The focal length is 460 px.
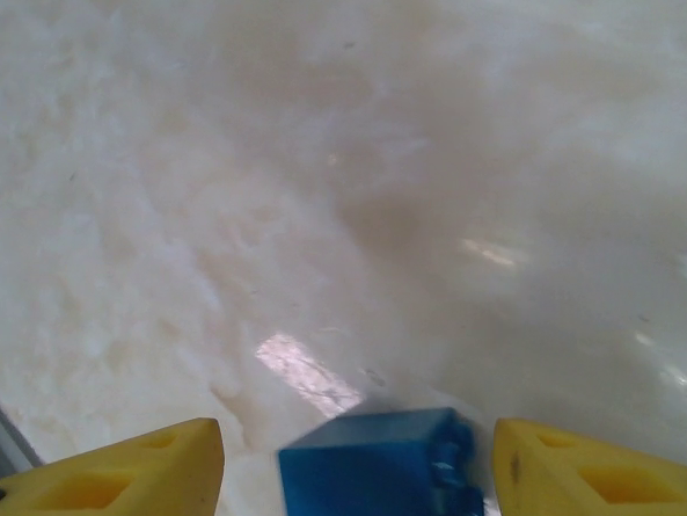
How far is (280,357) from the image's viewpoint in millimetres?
149

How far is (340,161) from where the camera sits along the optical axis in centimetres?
14.4

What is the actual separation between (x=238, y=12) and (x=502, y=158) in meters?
0.11

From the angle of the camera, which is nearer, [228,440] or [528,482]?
[528,482]

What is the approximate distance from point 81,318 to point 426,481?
160mm

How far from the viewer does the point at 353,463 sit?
0.339 feet

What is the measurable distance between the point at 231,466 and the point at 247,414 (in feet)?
0.07

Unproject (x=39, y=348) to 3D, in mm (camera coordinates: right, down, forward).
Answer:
(-134, 40, 202)

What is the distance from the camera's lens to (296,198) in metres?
0.15

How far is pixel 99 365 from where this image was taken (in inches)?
7.29

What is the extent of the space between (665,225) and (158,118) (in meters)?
0.17

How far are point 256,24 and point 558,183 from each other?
115mm

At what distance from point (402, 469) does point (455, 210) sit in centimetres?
6.9

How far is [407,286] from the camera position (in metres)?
0.13

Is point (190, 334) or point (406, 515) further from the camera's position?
point (190, 334)

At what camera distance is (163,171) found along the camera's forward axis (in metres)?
0.18

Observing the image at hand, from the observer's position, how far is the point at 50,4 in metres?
0.21

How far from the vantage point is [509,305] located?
4.73 inches

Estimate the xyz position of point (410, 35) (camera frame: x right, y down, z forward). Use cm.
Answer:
(2.0, -6.6, 13.6)

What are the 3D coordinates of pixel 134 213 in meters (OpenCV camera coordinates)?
(-0.082, -0.017, 0.181)

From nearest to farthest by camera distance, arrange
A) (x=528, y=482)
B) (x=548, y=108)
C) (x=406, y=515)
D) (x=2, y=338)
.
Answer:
(x=528, y=482) < (x=406, y=515) < (x=548, y=108) < (x=2, y=338)

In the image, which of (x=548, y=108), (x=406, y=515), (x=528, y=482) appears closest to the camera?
(x=528, y=482)

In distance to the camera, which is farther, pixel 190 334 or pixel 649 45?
pixel 190 334
